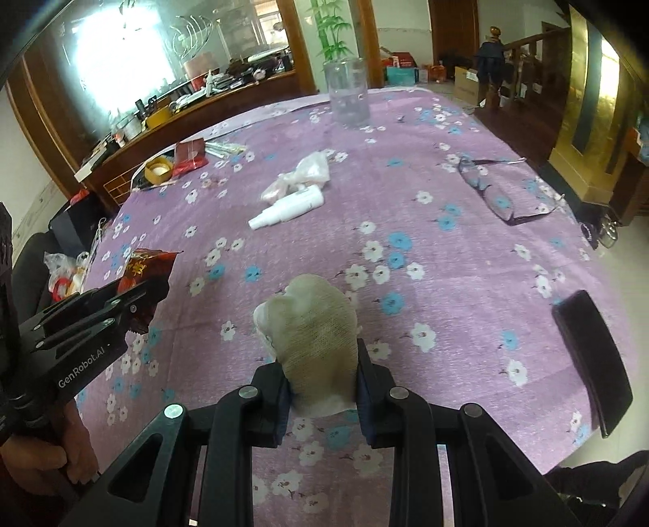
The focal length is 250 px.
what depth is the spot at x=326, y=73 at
0.38 m.

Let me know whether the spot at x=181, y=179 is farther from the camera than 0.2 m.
Yep.

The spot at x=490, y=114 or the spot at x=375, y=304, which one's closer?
The spot at x=375, y=304.

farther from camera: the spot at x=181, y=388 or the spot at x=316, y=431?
The spot at x=181, y=388.

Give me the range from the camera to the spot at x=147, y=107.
0.68 m.

